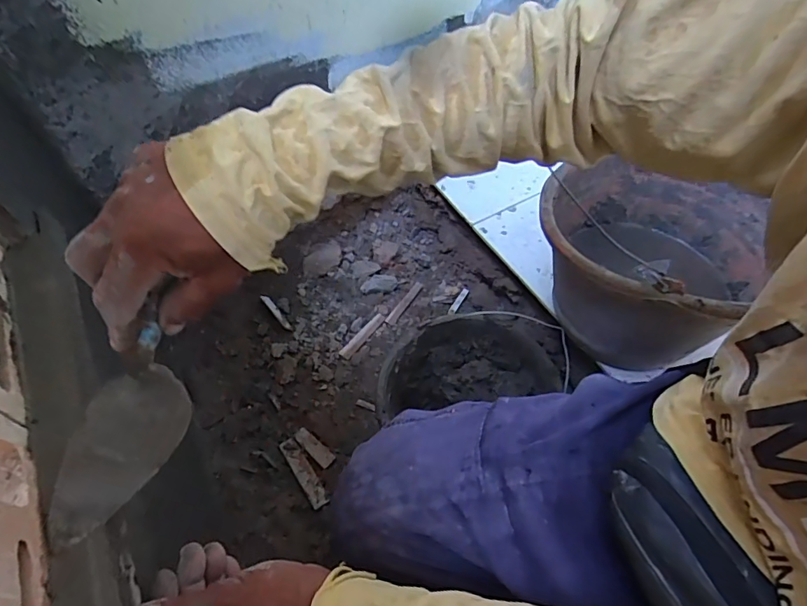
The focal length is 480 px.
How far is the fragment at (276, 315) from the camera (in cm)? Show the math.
Endpoints: (262, 295), (290, 331)
Actual size ~ 8.3 cm
Apparent size = sqrt((290 - 262)**2 + (331 - 295)**2) = 46 px
Depth = focal length * actual size / apparent size = 480 * 8.3 / 46 = 86.6 cm
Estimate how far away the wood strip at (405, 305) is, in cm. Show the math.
Endpoints: (422, 284), (388, 324)
Actual size ~ 9.7 cm
Apparent size = sqrt((422 - 388)**2 + (324 - 284)**2) = 52 px
Depth = focal length * actual size / apparent size = 480 * 9.7 / 52 = 89.5 cm
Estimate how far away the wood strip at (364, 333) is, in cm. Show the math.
Endpoints: (383, 315), (342, 357)
Actual size ~ 10.6 cm
Apparent size = sqrt((383 - 342)**2 + (357 - 315)**2) = 59 px
Depth = focal length * actual size / apparent size = 480 * 10.6 / 59 = 86.2 cm
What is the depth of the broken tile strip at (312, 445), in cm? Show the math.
Endpoints: (298, 430), (331, 464)
Actual size ~ 7.5 cm
Apparent size = sqrt((331 - 298)**2 + (464 - 430)**2) = 47 px
Depth = focal length * actual size / apparent size = 480 * 7.5 / 47 = 76.6 cm
